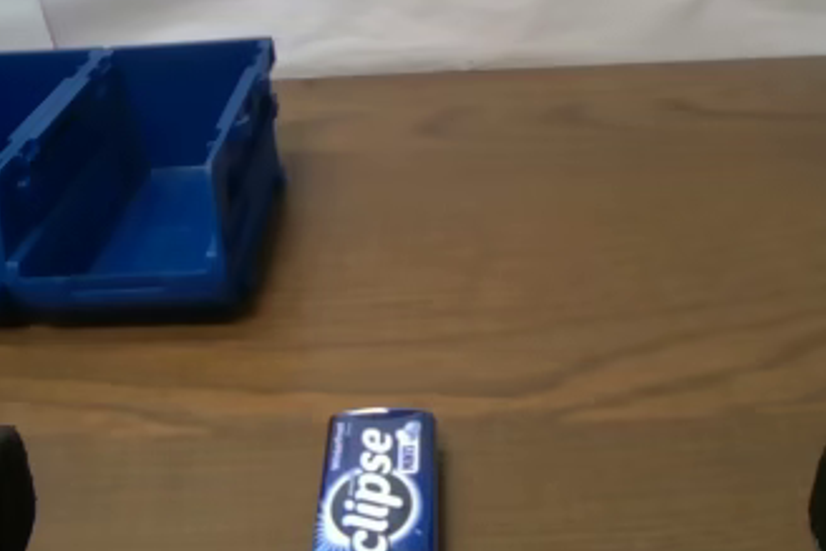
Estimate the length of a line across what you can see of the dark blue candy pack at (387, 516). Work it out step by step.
True span ≈ 3.7 cm
Opposite edges: (319, 512), (437, 519)
Span in pixels = √((437 − 319)² + (519 − 512)²) = 118 px
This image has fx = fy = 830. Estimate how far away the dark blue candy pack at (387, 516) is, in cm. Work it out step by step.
Depth = focal length × true span ÷ span in pixels = 830 × 3.7 ÷ 118 = 26.0 cm
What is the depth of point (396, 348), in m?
0.361
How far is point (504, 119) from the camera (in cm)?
54.4
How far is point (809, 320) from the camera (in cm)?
36.2
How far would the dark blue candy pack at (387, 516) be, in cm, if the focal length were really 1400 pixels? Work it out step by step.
Depth = focal length × true span ÷ span in pixels = 1400 × 3.7 ÷ 118 = 43.9 cm
